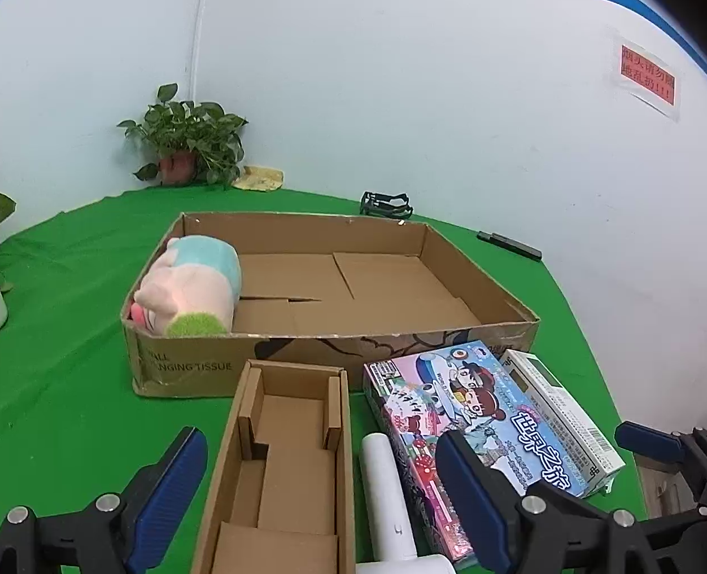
Operator: Tell me how far into the scene the surface at (x=537, y=343) sits, measured from the camera. Answer in centimetres.
Robot: Its depth is about 47.2 cm.
Operator: Depth to the surface at (x=235, y=107), please. Answer in centimetres.
Robot: I'd say 113.3 cm.
Operator: distance camera the surface at (x=140, y=165)
Answer in centimetres.
Robot: Looks like 106.6 cm.
